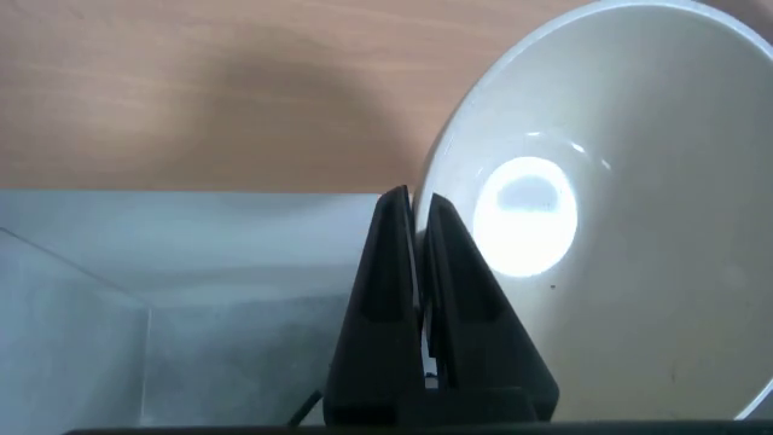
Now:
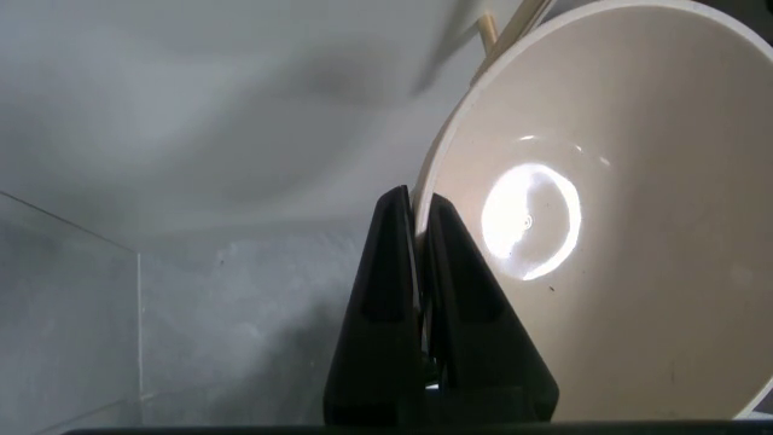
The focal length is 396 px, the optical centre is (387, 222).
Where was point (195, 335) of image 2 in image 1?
[186, 372]
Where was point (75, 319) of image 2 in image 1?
[108, 359]
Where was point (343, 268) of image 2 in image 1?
[313, 323]
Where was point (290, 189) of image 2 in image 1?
[285, 280]
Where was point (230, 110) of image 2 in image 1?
[265, 258]
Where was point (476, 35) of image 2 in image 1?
hidden
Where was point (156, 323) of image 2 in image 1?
[155, 360]
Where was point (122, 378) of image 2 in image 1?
[127, 406]
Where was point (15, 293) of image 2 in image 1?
[84, 342]
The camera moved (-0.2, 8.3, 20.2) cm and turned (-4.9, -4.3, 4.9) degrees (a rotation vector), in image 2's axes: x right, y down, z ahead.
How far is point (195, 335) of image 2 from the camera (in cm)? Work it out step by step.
In image 1: (186, 372)
Lens distortion: small
Without the rotation = (186, 372) rotated by (4.9, 4.3, -4.9) degrees = (238, 344)
Disparity in x = 238 − 195 = 43 px
Pixels from centre = 238 − 387 = -149 px
Depth = (focal length × move right − pixels from centre × move ahead) / disparity = (396 × (-0.2) − (-149) × 20.2) / 43 = (-79.2 − (-3009.8)) / 43 = 2930.6 / 43 = 68.2 cm
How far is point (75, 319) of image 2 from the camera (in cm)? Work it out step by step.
In image 1: (108, 359)
Lens distortion: small
Without the rotation = (108, 359) rotated by (4.9, 4.3, -4.9) degrees = (167, 337)
Disparity in x = 167 − 75 = 92 px
Pixels from centre = 167 − 387 = -220 px
Depth = (focal length × move right − pixels from centre × move ahead) / disparity = (396 × (-0.2) − (-220) × 20.2) / 92 = (-79.2 − (-4444)) / 92 = 4364.8 / 92 = 47.4 cm
